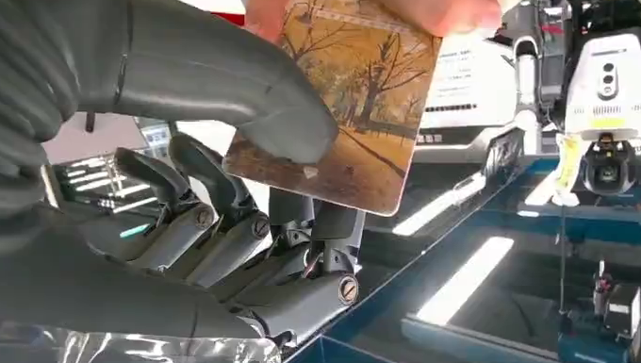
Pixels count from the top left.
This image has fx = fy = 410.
| the surface at (374, 309) camera range | 9 ft |
| the surface at (528, 262) distance from viewpoint | 11 ft |
| camera depth of the surface at (378, 338) | 8 ft |
| the surface at (551, 316) to the surface at (389, 329) straight line | 4 ft |
| the surface at (389, 329) vs the surface at (615, 123) nearer camera | the surface at (615, 123) |
